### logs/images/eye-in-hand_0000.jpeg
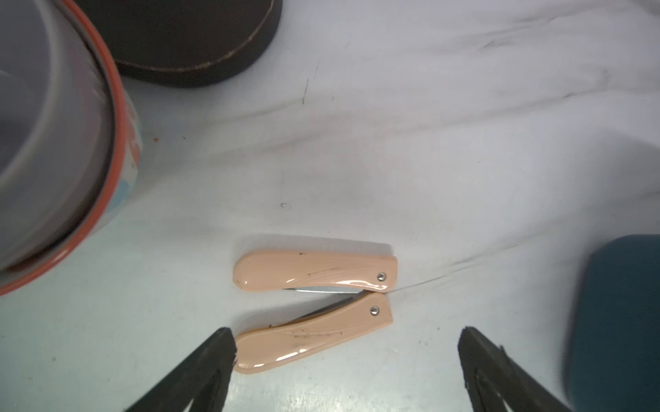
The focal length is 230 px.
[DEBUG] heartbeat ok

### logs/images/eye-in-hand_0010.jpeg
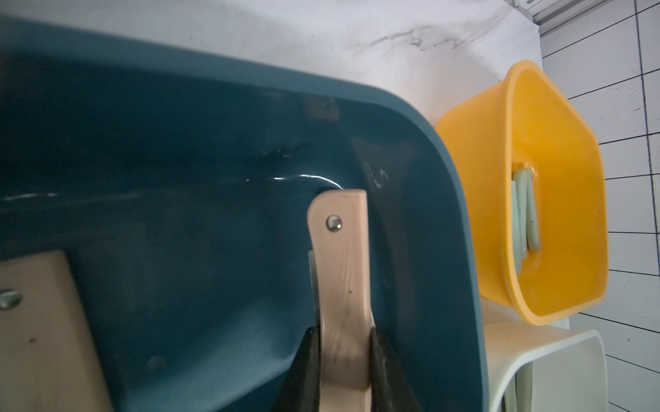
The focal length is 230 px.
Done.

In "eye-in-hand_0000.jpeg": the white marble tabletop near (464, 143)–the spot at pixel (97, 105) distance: 197 mm
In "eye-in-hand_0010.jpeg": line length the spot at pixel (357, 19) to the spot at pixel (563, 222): 320 mm
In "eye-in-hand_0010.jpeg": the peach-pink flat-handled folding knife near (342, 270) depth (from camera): 84 mm
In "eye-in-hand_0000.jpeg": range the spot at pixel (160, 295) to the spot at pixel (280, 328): 73 mm
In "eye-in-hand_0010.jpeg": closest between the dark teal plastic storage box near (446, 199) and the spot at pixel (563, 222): The dark teal plastic storage box near (446, 199)
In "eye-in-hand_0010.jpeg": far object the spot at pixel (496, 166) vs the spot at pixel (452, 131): The spot at pixel (452, 131)
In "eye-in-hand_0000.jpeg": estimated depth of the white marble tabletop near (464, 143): 170 mm
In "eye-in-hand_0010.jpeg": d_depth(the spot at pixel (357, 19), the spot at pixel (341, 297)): 74 mm
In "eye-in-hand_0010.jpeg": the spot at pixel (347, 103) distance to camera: 71 mm
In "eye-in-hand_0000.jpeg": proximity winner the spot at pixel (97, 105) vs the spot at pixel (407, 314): The spot at pixel (97, 105)
